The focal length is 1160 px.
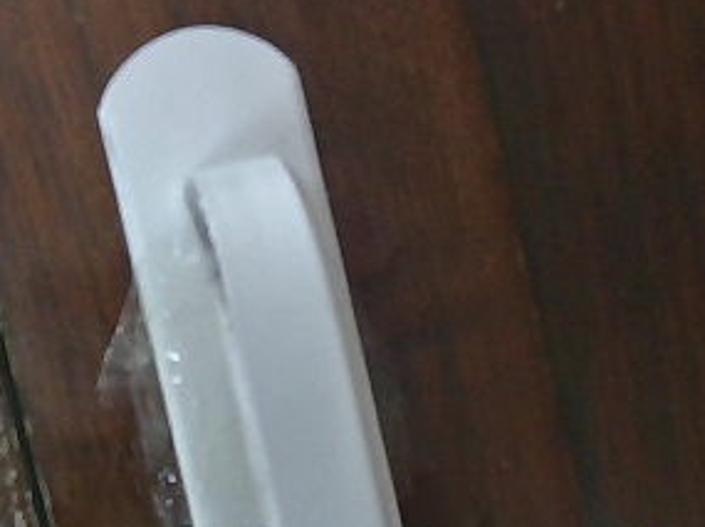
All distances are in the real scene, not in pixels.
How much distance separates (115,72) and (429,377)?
65 mm

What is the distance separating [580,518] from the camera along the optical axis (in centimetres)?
17.9

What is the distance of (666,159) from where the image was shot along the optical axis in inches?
7.36

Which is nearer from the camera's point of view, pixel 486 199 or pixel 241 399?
pixel 241 399

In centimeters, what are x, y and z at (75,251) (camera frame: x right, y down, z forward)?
(-4.0, -0.2, 16.6)

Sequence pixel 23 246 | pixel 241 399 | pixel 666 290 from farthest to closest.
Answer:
1. pixel 666 290
2. pixel 23 246
3. pixel 241 399

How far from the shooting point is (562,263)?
184 mm

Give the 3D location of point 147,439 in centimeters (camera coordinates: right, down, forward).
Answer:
(-3.0, 2.6, 16.7)

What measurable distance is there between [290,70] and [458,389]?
2.11 inches

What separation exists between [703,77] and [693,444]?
0.058 m

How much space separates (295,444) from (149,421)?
3.7cm

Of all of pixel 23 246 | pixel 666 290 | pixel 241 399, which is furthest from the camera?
pixel 666 290

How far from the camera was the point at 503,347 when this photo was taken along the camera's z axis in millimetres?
177

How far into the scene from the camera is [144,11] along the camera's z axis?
168 mm

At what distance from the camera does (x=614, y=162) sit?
0.609 ft

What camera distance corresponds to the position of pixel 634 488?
0.608 ft

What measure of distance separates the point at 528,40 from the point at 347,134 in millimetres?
33

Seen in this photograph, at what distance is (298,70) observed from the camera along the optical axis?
0.171 meters

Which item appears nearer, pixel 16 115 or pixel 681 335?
pixel 16 115

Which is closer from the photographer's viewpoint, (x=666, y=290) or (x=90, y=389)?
(x=90, y=389)

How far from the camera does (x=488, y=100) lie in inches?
7.04

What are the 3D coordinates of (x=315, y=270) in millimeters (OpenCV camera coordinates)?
(-4, 1, 139)
